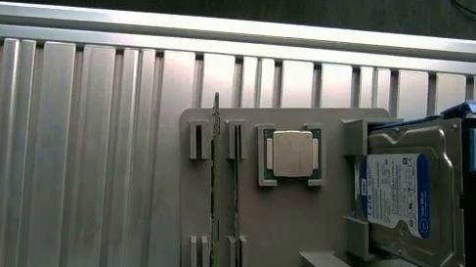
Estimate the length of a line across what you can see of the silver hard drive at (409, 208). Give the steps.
Actual span: about 10.1 cm
Opposite edges: (407, 124), (411, 261)
Apparent span = sqrt((411 - 407)^2 + (261 - 124)^2) = 137 px
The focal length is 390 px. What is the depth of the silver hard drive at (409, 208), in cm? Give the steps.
Depth = focal length * actual span / apparent span = 390 * 10.1 / 137 = 28.8 cm
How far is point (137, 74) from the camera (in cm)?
38.4
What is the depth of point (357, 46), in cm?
39.1
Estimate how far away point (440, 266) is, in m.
0.248
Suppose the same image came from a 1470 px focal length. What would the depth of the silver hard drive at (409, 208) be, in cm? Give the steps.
Depth = focal length * actual span / apparent span = 1470 * 10.1 / 137 = 108.4 cm
